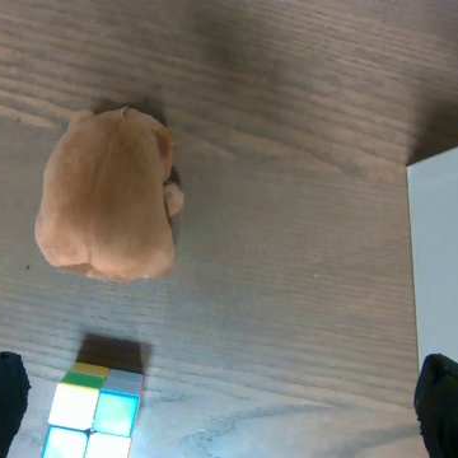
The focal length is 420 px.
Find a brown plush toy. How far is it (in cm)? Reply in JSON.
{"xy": [103, 234], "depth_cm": 22.8}
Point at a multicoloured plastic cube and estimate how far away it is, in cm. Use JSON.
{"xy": [94, 407], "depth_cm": 25.2}
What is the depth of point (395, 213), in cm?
33.6
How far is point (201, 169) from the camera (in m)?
0.318
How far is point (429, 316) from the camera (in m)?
0.314
